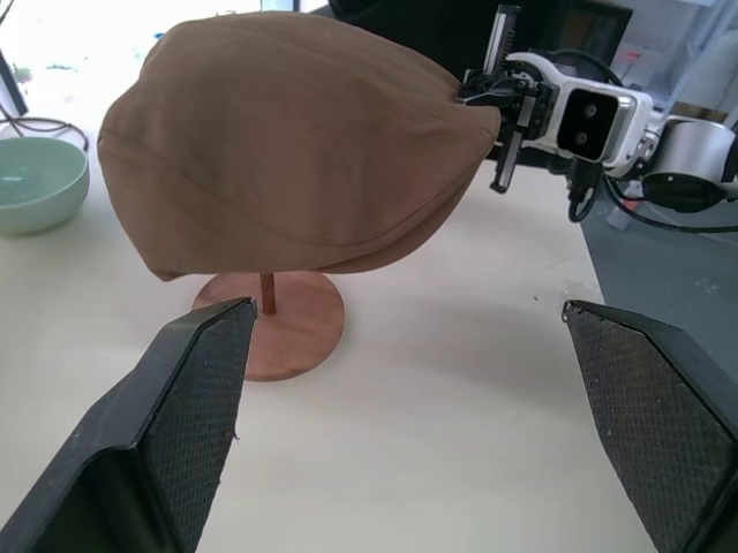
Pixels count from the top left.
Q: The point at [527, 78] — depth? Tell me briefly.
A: Maybe 29.4 centimetres.
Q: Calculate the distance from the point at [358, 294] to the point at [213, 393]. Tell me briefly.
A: Best guess: 36.8 centimetres.
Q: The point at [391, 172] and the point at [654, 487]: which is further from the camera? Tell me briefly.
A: Looks like the point at [391, 172].
